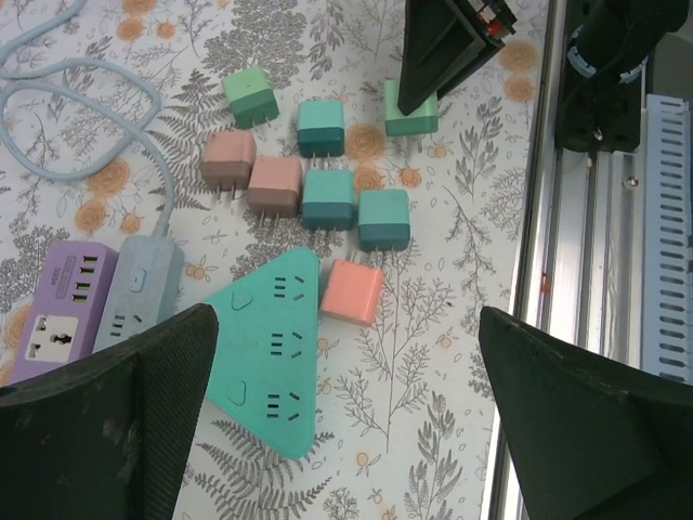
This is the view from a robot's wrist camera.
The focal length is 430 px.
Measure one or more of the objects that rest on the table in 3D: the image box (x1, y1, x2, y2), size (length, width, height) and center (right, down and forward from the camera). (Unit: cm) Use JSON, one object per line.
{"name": "pink plug adapter", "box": [247, 156, 303, 220], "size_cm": [4.7, 4.4, 2.8], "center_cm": [-5.9, -6.0, 36.4]}
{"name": "pink plug adapter", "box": [201, 131, 257, 199], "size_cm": [5.3, 4.4, 2.8], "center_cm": [-10.1, -8.4, 37.4]}

